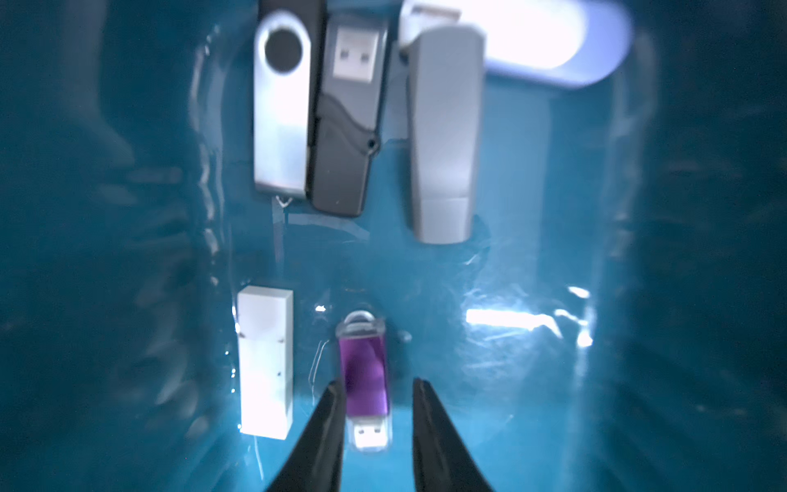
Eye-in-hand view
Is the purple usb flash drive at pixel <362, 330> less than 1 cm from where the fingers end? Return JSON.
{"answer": false}
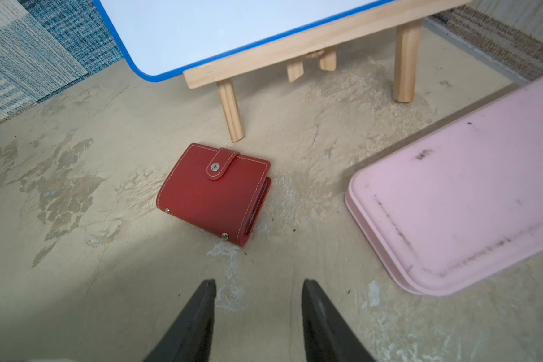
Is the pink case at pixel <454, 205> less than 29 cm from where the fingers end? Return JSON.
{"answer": true}
